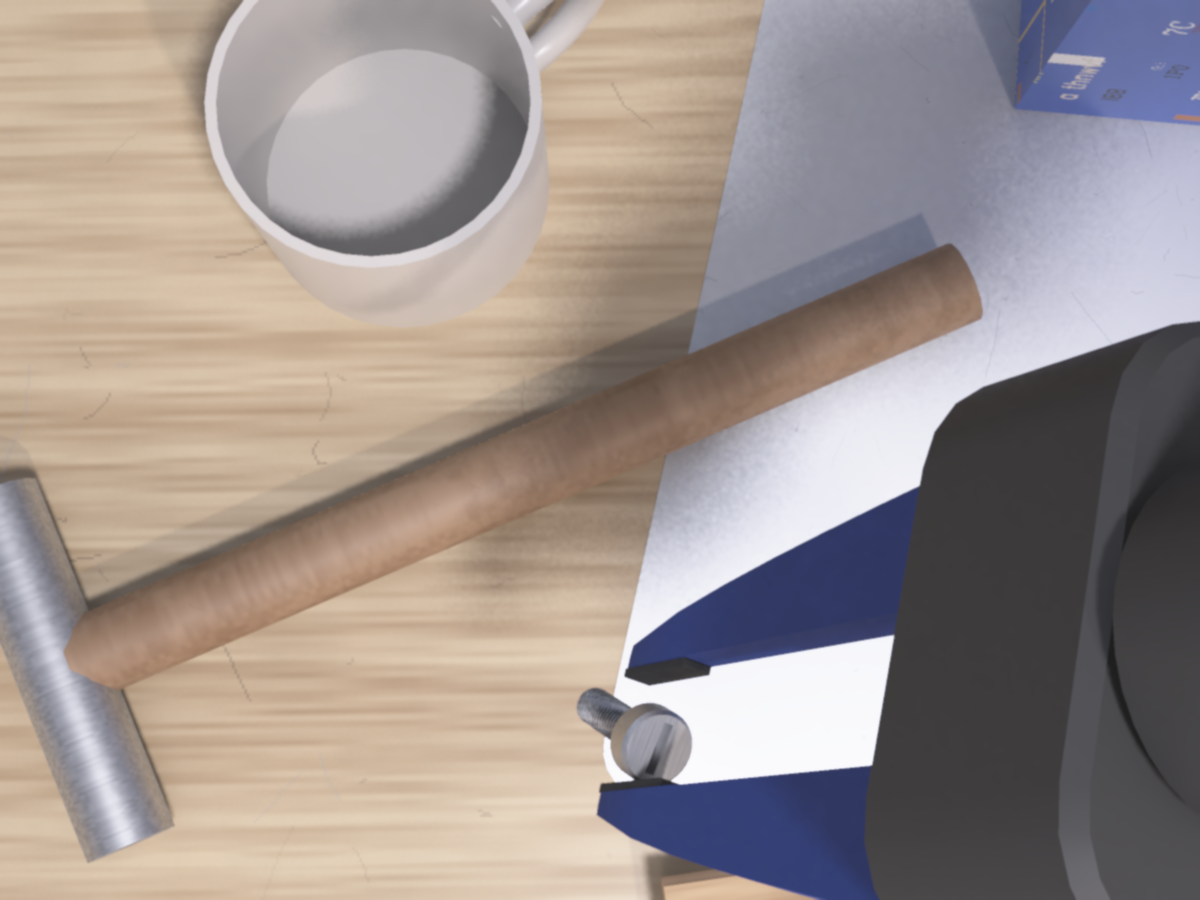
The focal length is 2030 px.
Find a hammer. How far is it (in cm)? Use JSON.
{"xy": [403, 527], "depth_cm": 58.5}
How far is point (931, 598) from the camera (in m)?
0.288
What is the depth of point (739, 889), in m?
0.569
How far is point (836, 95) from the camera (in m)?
0.626
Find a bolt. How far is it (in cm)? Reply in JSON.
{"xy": [639, 734], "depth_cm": 38.9}
